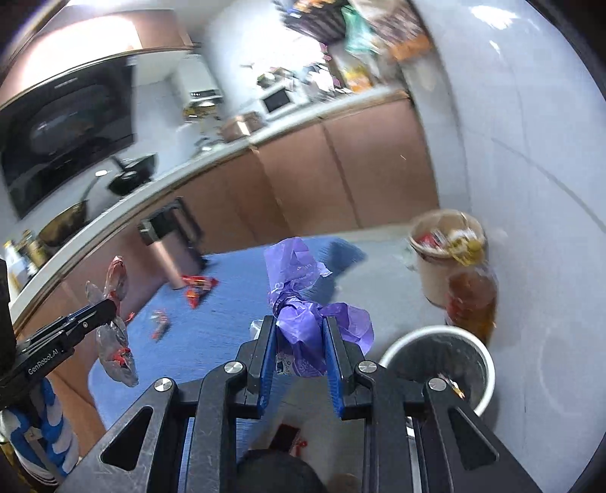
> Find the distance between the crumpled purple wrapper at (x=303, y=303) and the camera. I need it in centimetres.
12.8 centimeters
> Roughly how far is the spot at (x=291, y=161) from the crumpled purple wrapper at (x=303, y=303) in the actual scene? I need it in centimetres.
120.1 centimeters
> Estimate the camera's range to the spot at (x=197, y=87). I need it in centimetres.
127.8 centimeters
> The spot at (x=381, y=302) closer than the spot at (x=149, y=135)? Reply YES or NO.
YES
